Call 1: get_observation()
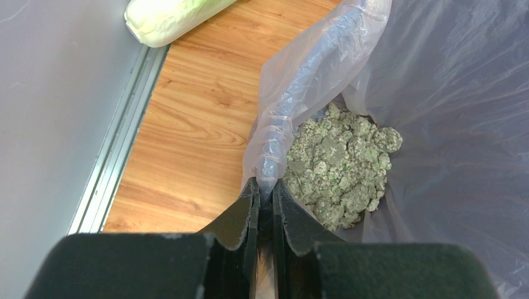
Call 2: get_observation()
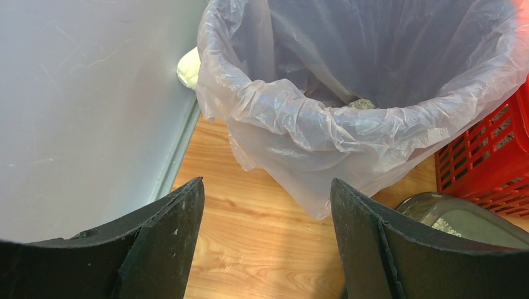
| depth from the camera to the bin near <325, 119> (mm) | 164 |
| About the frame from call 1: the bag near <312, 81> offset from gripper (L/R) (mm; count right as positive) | +24 |
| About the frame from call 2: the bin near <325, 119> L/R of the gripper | right |
